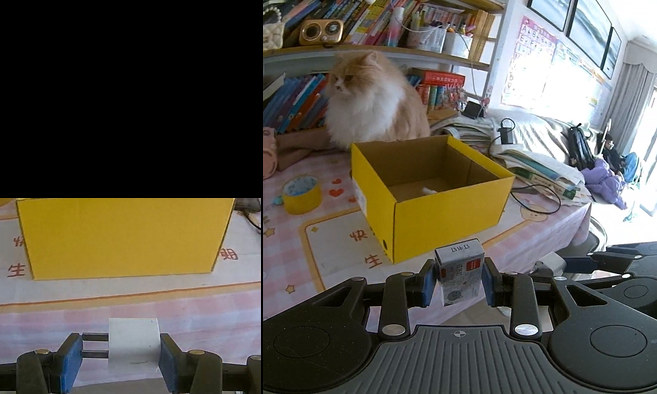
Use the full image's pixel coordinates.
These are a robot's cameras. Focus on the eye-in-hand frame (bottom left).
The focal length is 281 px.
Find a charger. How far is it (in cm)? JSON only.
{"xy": [132, 345], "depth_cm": 13.4}
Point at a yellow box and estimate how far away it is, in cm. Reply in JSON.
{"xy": [124, 233], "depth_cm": 30.9}
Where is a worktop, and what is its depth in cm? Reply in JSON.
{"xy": [202, 303], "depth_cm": 33.4}
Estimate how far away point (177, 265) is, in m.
0.354
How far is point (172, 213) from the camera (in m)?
0.296
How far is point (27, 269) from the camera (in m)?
0.364
